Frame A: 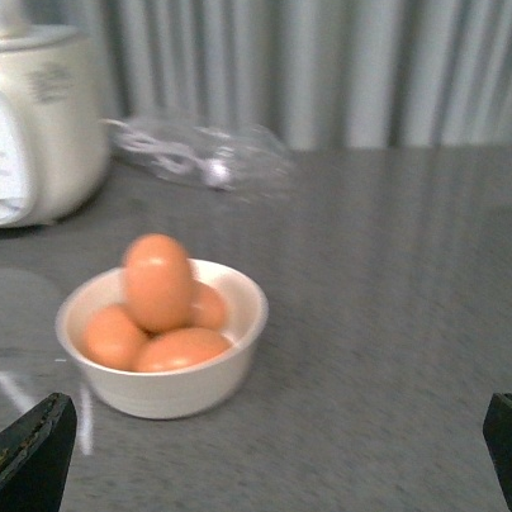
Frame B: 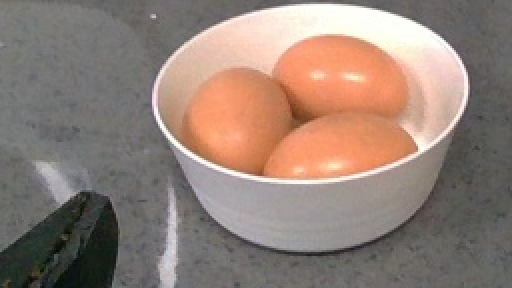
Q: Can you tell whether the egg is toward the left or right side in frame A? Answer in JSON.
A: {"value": "left"}
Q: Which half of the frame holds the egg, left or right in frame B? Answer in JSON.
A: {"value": "right"}
